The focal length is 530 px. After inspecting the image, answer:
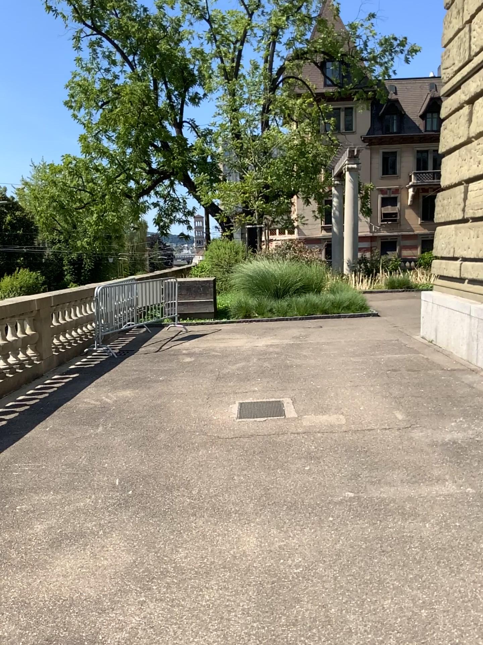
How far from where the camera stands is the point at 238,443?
169 inches

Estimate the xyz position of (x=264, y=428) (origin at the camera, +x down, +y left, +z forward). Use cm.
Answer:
(98, -21, 464)

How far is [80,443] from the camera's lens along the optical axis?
447 cm

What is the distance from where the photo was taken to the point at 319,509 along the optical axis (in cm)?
312

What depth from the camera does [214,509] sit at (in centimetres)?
321

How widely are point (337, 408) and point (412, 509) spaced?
1.93 m

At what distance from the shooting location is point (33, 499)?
3424 mm

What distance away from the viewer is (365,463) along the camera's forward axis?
371 cm

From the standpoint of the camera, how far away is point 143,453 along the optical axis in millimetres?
4230

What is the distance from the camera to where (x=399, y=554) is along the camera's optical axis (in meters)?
2.61

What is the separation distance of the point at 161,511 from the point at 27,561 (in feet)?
2.55

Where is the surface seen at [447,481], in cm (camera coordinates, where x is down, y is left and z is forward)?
(103, -129, 333)

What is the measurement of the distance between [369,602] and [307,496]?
103cm

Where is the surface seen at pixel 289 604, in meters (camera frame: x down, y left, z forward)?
(1.23, -0.21, 2.27)

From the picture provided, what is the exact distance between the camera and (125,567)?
2.65m
